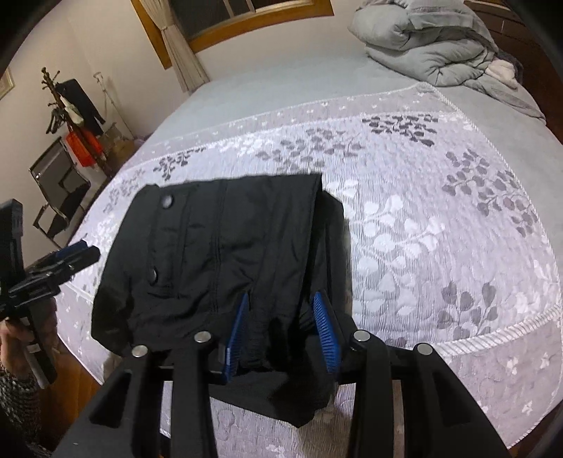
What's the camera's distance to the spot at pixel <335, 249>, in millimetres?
205 mm
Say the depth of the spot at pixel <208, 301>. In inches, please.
6.9 in
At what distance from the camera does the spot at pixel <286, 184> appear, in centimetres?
19.5 cm
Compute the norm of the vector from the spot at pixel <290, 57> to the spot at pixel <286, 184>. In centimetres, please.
182.4 cm
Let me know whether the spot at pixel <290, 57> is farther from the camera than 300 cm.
nope
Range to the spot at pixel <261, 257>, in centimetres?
17.6 cm
